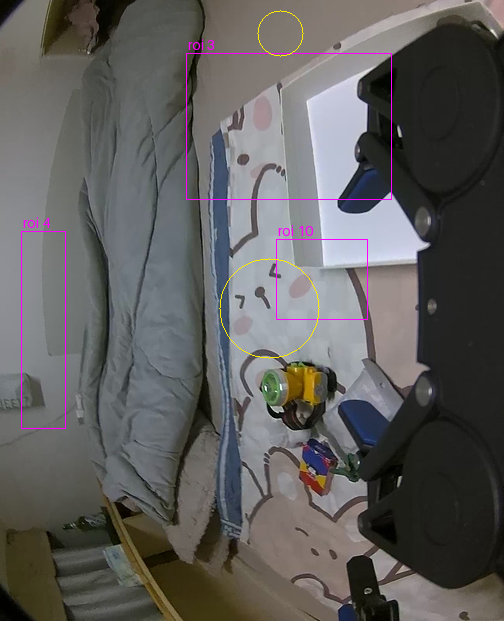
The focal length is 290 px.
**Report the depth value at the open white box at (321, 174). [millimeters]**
About 364 millimeters

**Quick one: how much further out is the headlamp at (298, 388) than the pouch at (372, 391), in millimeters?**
About 64 millimeters

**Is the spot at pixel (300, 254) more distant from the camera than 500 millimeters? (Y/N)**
N

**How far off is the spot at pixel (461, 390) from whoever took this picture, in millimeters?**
About 44 millimeters

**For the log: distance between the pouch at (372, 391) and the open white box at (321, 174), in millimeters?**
About 288 millimeters

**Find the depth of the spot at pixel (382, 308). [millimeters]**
About 316 millimeters

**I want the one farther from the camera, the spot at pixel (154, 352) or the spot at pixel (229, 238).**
The spot at pixel (154, 352)

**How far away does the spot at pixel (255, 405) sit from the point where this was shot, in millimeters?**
About 500 millimeters

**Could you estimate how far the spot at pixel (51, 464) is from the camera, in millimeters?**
About 831 millimeters

